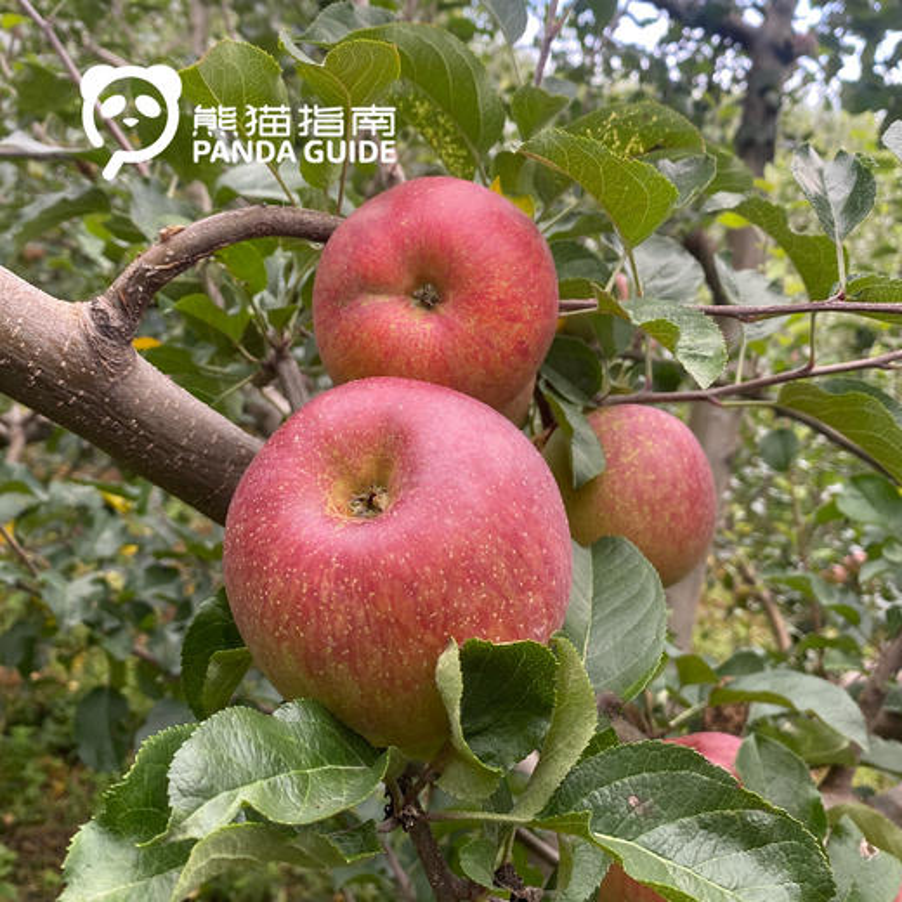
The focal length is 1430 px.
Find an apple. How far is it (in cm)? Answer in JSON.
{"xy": [392, 550], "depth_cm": 34.0}
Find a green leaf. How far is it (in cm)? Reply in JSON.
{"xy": [269, 769], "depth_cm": 32.1}
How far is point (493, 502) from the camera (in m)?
0.352
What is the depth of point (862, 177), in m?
0.460
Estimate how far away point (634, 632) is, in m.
0.422
